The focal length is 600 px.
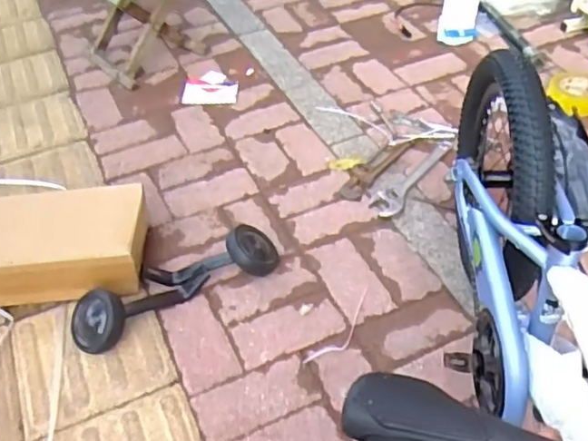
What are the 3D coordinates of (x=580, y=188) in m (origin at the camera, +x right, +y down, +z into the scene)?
(0.577, -0.065, 1.205)

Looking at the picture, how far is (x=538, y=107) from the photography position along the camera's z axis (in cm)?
82.7

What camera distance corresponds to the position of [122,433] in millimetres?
933

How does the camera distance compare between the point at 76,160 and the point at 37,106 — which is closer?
the point at 76,160

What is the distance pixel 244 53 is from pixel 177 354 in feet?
3.511

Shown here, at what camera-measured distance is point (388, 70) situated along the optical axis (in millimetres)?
1688

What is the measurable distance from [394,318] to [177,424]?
16.35 inches

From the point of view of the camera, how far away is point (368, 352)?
102.2 centimetres

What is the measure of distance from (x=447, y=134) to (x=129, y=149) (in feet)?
2.583

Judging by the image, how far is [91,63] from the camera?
5.931ft

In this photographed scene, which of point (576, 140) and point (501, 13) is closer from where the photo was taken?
point (576, 140)

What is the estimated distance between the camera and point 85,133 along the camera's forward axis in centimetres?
157.2

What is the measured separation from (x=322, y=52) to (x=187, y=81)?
0.409 meters

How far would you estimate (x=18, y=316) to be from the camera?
1.139 m

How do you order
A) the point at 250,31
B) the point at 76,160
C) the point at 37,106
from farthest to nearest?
the point at 250,31
the point at 37,106
the point at 76,160

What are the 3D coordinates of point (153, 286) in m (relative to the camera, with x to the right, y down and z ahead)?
(-0.276, 0.129, 1.170)

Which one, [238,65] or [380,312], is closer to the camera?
[380,312]

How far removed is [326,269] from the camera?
116.2 cm

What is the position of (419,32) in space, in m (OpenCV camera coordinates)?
(0.384, -0.575, 1.822)

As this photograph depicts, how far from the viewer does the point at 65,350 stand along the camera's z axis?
3.485 ft

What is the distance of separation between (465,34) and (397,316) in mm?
1085

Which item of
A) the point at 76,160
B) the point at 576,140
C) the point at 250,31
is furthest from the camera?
the point at 250,31

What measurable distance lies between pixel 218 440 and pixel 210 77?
3.600 ft
